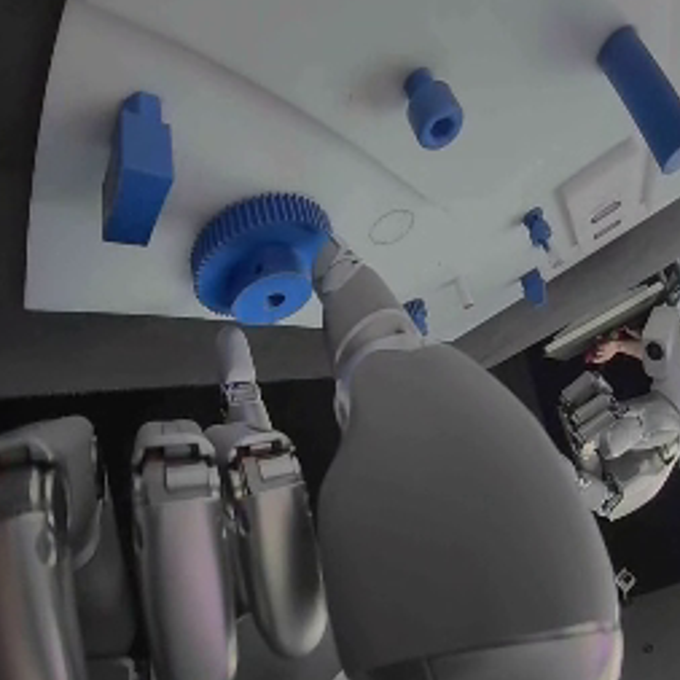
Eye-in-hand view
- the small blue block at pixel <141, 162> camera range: 6.9cm
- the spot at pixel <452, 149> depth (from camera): 11.6cm
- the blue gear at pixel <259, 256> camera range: 13.1cm
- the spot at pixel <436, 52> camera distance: 8.2cm
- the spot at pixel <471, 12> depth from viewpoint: 7.3cm
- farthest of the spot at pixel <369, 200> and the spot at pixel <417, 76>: the spot at pixel <369, 200>
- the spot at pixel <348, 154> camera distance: 12.1cm
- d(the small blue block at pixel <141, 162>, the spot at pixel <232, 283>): 6.8cm
